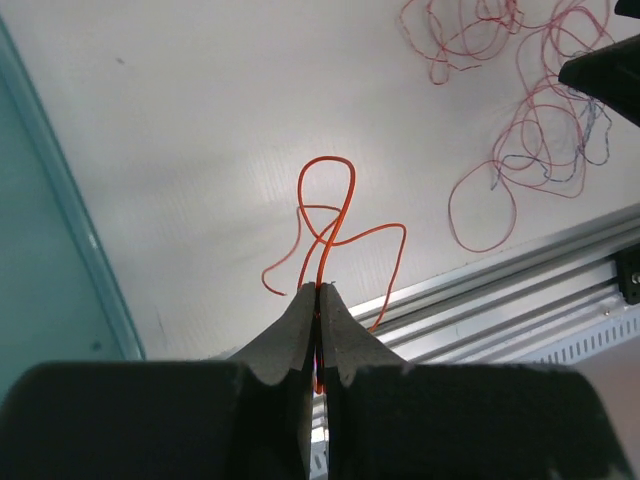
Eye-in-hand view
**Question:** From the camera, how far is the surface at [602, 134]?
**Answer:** 42.9 centimeters

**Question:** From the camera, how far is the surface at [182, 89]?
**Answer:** 33.8 centimeters

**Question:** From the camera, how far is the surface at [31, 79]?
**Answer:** 31.5 centimeters

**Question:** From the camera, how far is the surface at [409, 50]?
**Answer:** 37.1 centimeters

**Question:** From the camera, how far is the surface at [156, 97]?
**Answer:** 33.5 centimeters

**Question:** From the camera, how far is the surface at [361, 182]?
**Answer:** 38.3 centimeters

